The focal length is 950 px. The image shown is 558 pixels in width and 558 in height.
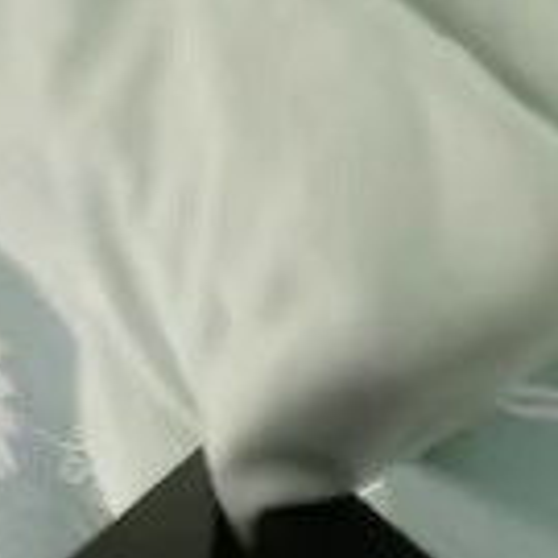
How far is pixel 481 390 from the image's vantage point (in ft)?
0.680

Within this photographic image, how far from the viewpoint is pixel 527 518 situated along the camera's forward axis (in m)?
0.211

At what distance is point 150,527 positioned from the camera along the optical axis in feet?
0.476

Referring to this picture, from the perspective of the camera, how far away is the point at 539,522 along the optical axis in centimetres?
20.9

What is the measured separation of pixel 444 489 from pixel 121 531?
0.344 feet

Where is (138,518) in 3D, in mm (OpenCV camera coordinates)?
(-22, 38, 148)

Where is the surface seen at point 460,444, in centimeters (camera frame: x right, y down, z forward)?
(4.1, 3.8, 21.8)

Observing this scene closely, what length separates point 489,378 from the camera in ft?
0.670

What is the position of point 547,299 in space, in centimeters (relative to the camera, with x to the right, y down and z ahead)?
(5.2, 0.4, 18.7)

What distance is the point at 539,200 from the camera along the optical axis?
179 millimetres

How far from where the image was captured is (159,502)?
0.511ft

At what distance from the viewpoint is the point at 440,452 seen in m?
0.224

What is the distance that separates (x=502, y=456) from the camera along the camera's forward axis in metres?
0.210
